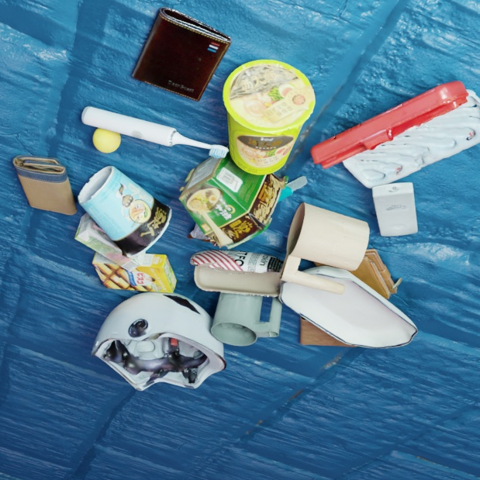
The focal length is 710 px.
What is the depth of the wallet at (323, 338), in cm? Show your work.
Edges: (299, 342), (350, 345)
Physical size across the view ≈ 9.7 cm
Size in pixels = √((350 - 299)² + (345 - 342)²) = 51 px
Distance = focal length × physical size / size in pixels = 710 × 9.7 / 51 = 135.0 cm
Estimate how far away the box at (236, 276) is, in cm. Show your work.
Edges: (190, 262), (281, 271)
Physical size across the view ≈ 15.7 cm
Size in pixels = √((281 - 190)² + (271 - 262)²) = 91 px
Distance = focal length × physical size / size in pixels = 710 × 15.7 / 91 = 122.5 cm
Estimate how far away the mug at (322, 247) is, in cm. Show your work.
Edges: (335, 212), (314, 288)
Physical size across the view ≈ 12.0 cm
Size in pixels = √((335 - 314)² + (288 - 212)²) = 79 px
Distance = focal length × physical size / size in pixels = 710 × 12.0 / 79 = 107.8 cm
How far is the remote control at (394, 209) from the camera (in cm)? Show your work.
Edges: (392, 183), (398, 236)
Physical size across the view ≈ 7.8 cm
Size in pixels = √((398 - 392)² + (236 - 183)²) = 53 px
Distance = focal length × physical size / size in pixels = 710 × 7.8 / 53 = 104.5 cm
